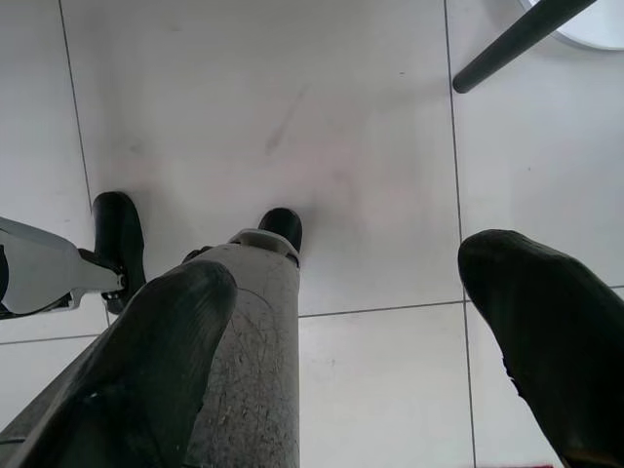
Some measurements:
Prompt: What's the depth to the spot at pixel (143, 321)? In inches, please. Round it.
Response: 3 in.

Prompt: Order the spot at pixel (331, 365) and the spot at pixel (539, 29) by distance to the camera: which is closest?
Response: The spot at pixel (539, 29).

Prompt: depth from camera for the spot at pixel (404, 385)
In inches, please. Round it.
Response: 24 in.

Prompt: At what distance from the camera does the spot at pixel (47, 331) appear? In inches, please. Round it.
Response: 24 in.

Prompt: Can you tell how far the spot at pixel (389, 73) is from the camera? In inches, please. Round it.
Response: 22 in.

